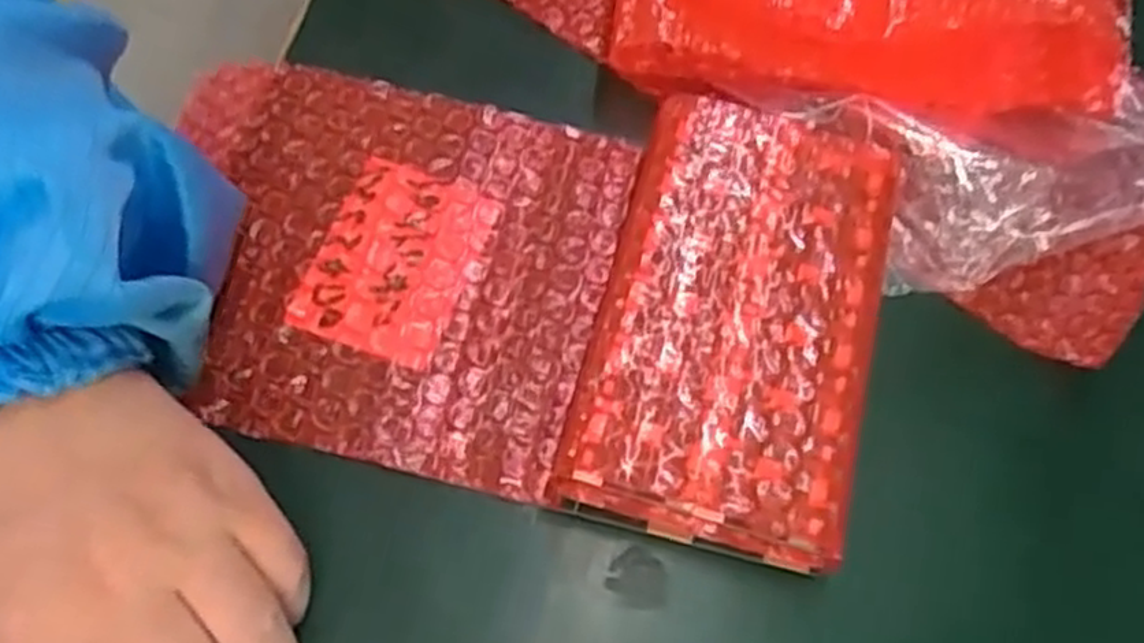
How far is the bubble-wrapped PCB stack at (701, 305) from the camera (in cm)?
30.8
